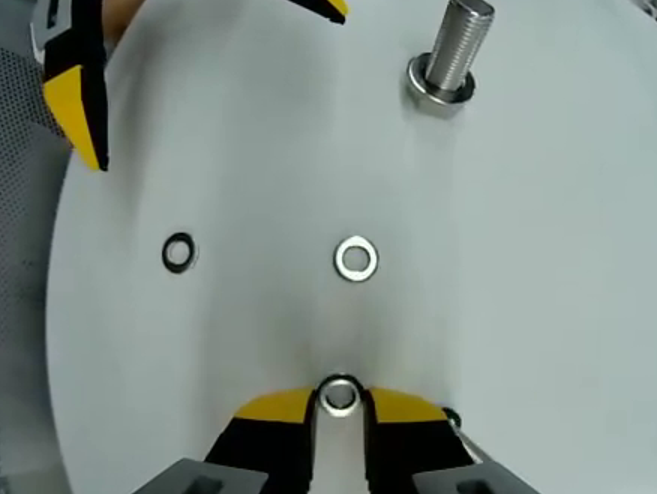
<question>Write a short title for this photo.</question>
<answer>Robotic Grippers Handling Small Hardware</answer>
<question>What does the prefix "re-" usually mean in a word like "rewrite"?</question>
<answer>It usually means "again", so to rewrite is to write again.</answer>
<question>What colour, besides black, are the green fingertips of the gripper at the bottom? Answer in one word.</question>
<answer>Yellow</answer>
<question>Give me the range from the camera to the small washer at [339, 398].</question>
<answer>approximately 12.3 centimetres</answer>
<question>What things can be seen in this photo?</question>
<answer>There is a metal bolt, some ring-shaped metal pieces and gripper fingers with yellow and black tips, over a pale surface with a curved edge.</answer>
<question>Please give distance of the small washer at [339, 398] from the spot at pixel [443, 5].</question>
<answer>approximately 25.7 centimetres</answer>
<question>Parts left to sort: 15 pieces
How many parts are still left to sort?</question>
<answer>15 pieces</answer>
